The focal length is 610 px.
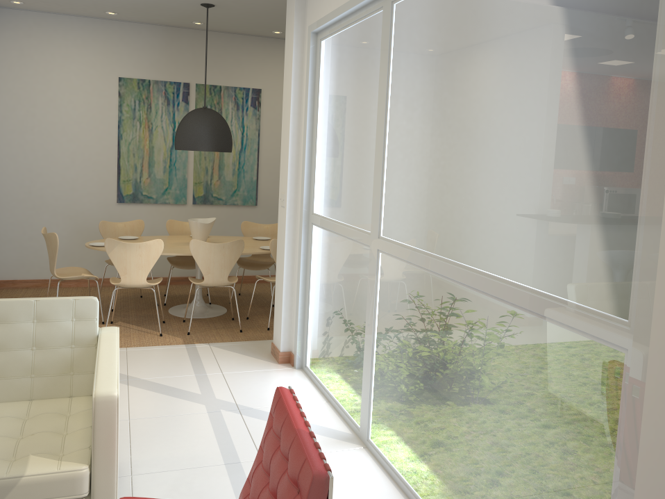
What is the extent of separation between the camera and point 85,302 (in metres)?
3.21

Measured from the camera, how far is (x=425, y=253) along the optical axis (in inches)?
120

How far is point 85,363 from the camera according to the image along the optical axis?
3179 mm

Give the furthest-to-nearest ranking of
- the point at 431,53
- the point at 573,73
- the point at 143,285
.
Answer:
the point at 143,285 → the point at 431,53 → the point at 573,73

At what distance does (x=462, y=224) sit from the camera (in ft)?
8.90

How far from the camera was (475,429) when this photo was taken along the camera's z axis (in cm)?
264

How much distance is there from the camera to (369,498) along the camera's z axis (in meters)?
3.20

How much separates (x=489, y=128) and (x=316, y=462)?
1.47 m

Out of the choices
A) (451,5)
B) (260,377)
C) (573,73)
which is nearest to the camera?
(573,73)

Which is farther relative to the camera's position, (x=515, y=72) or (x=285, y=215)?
(x=285, y=215)

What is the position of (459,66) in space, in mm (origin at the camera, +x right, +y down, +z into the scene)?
(569, -821, 2720)

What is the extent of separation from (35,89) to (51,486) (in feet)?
18.9

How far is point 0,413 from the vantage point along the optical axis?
2927mm

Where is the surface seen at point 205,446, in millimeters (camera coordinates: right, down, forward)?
(-744, 1146, 3655)

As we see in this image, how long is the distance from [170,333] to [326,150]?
250 centimetres

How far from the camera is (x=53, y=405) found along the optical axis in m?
3.03

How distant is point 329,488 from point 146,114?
6.44 meters

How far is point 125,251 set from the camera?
5501 millimetres

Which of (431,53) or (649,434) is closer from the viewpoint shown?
(649,434)

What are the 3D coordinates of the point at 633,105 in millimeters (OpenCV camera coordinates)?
(892, -425, 1804)

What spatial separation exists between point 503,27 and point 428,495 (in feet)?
7.14

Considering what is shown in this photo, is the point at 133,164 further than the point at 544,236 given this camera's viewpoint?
Yes

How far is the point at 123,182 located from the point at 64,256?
111 centimetres
